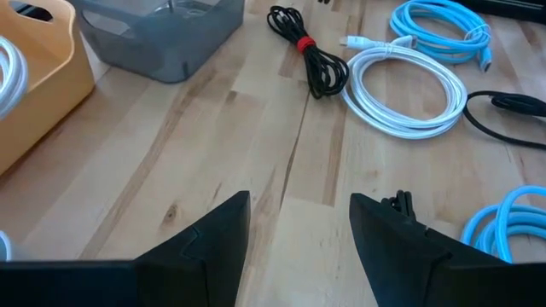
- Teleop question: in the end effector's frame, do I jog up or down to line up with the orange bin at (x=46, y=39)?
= up
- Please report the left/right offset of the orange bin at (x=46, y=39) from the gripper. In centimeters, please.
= 25.2 left
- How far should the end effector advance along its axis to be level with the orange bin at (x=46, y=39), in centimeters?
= 21.4
